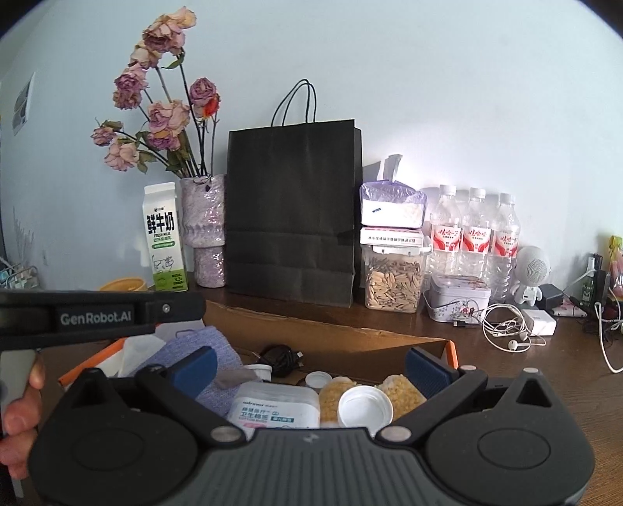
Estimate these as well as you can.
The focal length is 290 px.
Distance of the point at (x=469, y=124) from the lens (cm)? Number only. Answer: 44.7
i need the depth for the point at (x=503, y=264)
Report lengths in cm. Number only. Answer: 47.3
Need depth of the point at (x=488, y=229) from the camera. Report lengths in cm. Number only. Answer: 46.9
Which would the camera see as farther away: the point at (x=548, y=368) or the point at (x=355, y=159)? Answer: point at (x=355, y=159)
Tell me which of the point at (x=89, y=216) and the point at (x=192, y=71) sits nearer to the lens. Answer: point at (x=192, y=71)
